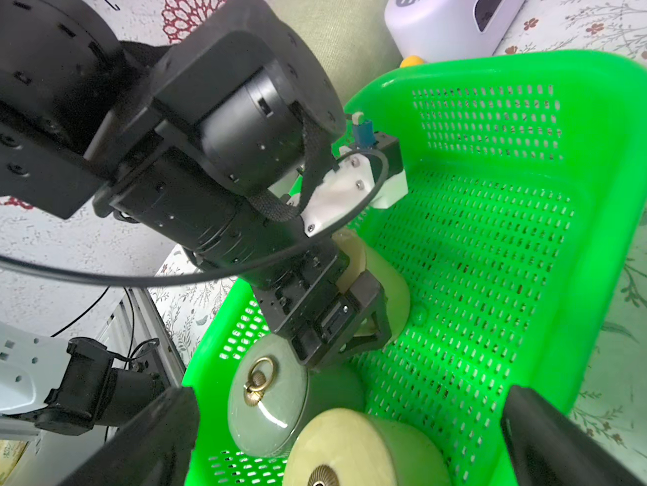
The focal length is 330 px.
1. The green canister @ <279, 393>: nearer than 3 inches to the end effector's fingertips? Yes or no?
No.
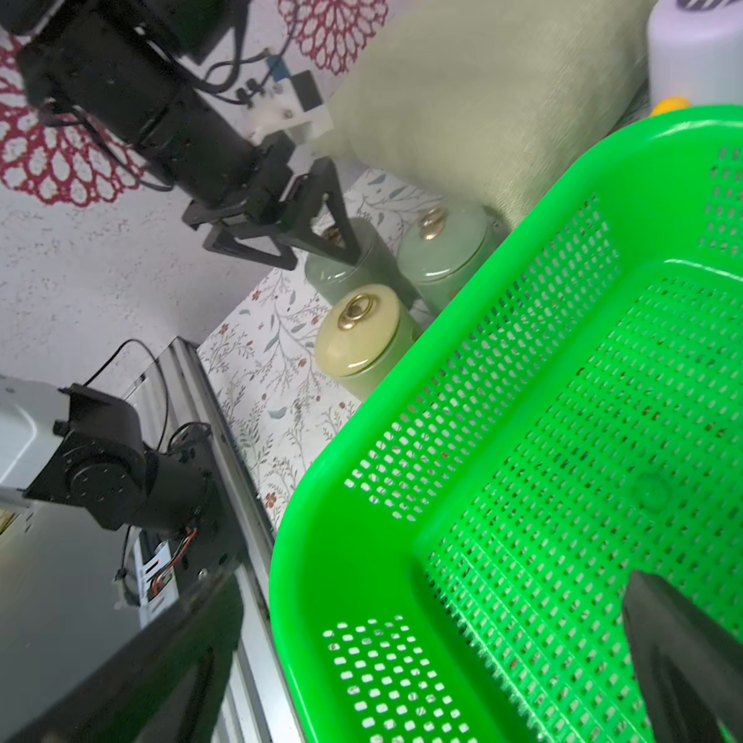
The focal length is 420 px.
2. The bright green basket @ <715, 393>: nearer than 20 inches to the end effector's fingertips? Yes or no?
Yes.
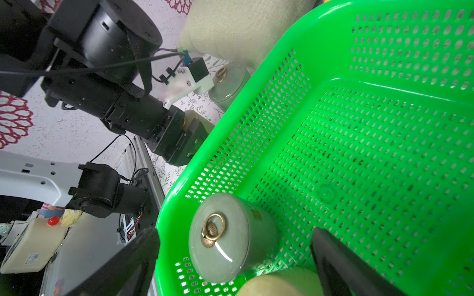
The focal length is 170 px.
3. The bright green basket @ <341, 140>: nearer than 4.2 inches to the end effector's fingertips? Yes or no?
No.
